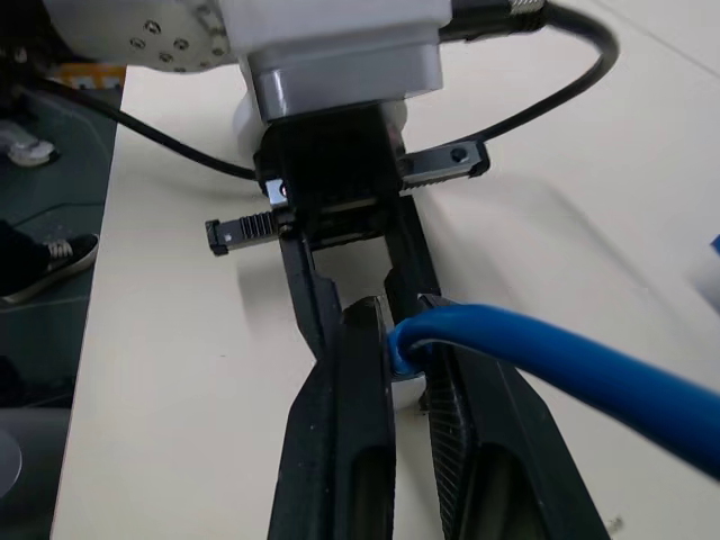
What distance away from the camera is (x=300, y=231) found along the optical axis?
0.453 ft

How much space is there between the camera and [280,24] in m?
0.085

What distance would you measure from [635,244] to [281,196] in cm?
16.5

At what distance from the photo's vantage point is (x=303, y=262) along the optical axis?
0.135 m

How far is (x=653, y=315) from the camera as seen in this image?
18.1 cm

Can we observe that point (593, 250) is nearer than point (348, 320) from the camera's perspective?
No

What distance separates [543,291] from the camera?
18.9 cm

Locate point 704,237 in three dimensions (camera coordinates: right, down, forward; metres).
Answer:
(0.159, -0.017, 0.205)

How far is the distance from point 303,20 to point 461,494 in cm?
8.8

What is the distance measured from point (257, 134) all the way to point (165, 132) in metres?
0.140

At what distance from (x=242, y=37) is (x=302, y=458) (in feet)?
0.253

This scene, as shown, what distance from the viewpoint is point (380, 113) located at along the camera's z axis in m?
0.132

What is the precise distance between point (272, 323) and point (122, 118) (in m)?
0.121

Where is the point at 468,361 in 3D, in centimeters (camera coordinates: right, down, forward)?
(1.7, 1.4, 7.2)

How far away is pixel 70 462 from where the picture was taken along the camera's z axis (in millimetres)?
148

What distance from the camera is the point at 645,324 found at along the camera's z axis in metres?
0.179

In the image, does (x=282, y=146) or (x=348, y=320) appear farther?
(x=282, y=146)

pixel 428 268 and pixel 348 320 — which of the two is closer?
pixel 348 320

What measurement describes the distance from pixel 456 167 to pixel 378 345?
0.299 feet

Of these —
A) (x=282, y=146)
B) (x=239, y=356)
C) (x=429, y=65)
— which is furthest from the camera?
(x=239, y=356)

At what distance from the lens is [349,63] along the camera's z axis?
9.2cm

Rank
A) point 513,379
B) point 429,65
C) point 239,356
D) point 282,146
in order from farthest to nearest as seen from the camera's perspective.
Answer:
point 239,356 > point 282,146 > point 429,65 > point 513,379

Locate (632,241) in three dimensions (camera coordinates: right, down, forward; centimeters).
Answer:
(12.5, -1.5, 20.4)
